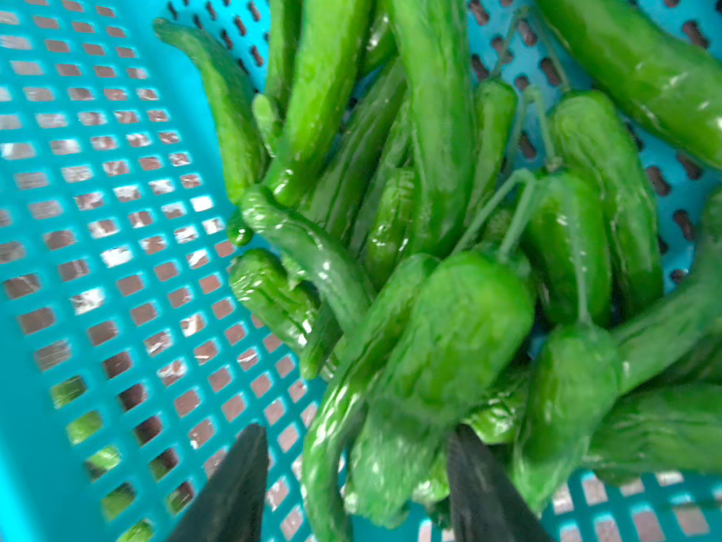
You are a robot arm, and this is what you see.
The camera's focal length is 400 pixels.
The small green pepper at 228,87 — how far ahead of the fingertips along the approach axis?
Approx. 10.6 cm.
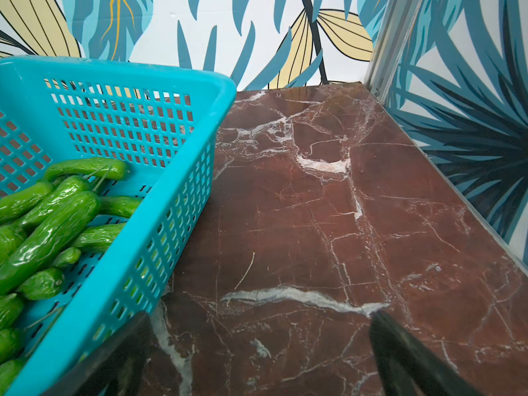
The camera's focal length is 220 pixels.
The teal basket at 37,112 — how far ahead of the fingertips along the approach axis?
Approx. 19.0 cm.
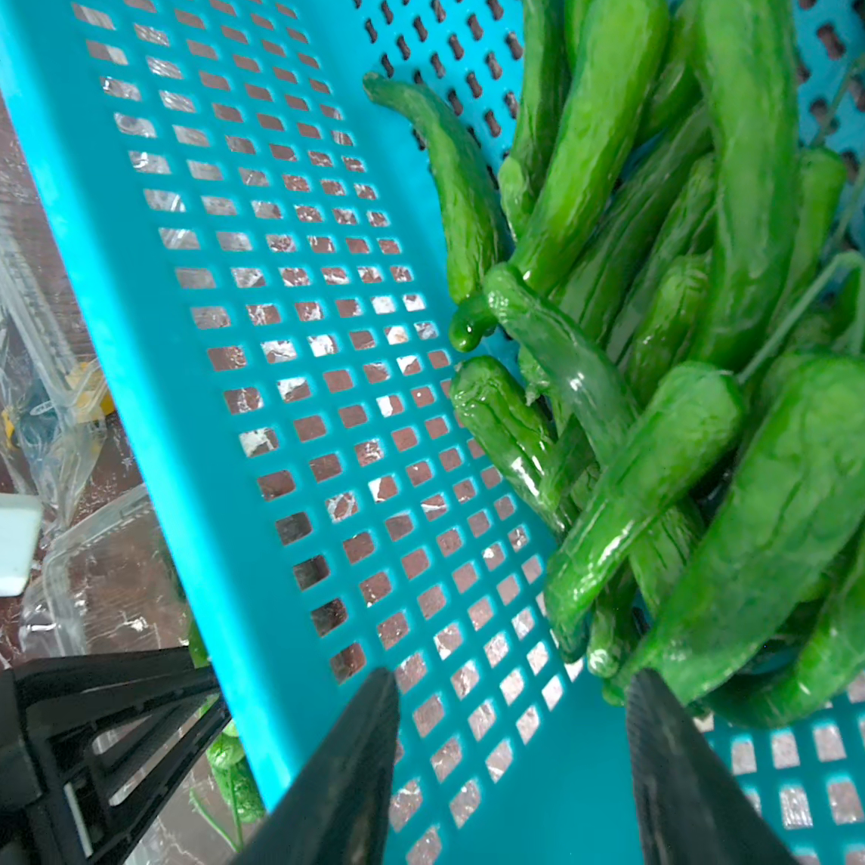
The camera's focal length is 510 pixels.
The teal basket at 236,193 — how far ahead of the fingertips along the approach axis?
Approx. 9.4 cm.
